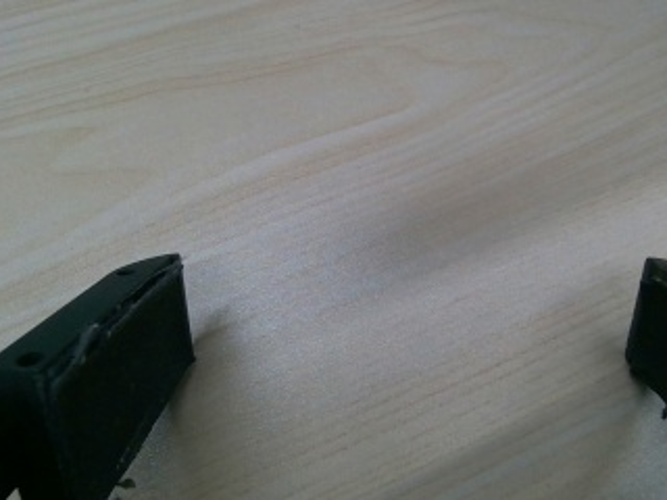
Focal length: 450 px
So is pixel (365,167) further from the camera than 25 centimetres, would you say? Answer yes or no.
No.
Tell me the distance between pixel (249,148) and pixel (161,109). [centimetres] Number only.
3.2
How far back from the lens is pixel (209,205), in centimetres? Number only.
12.6
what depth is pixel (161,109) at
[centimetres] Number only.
14.2
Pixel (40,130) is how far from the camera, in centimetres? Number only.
14.1
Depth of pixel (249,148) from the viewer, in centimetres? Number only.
13.3
